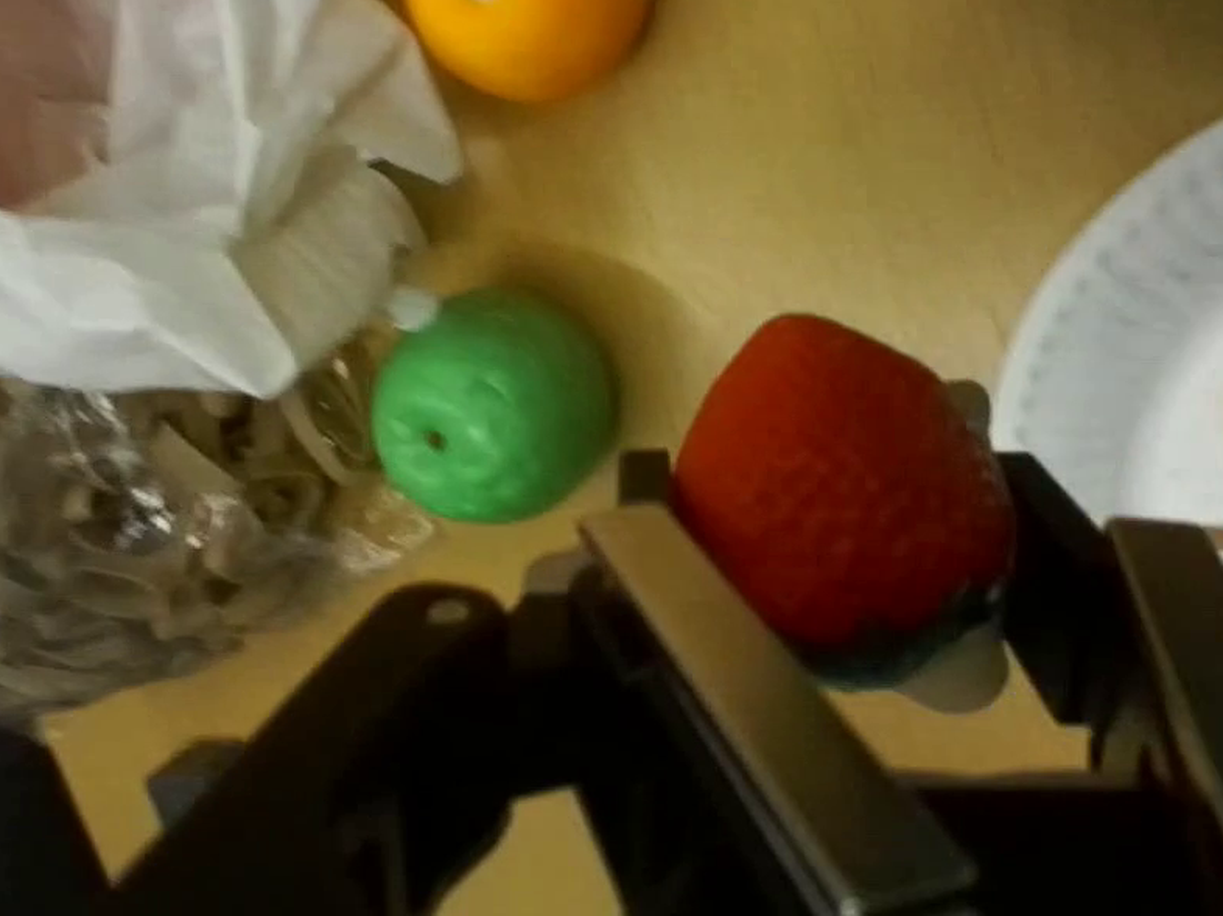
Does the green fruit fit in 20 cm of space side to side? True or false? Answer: True.
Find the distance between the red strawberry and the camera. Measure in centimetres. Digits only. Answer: 12.7
